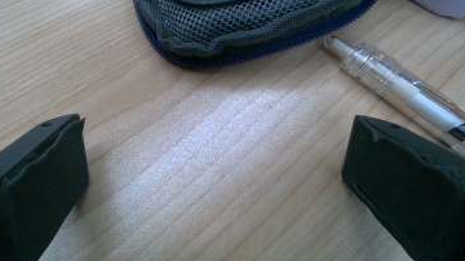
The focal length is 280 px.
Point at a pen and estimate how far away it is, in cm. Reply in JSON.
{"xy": [401, 93], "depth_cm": 10.4}
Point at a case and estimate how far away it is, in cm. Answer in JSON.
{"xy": [247, 9], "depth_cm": 10.4}
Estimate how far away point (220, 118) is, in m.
0.11
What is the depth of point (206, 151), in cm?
10.1
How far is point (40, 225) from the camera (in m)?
0.07
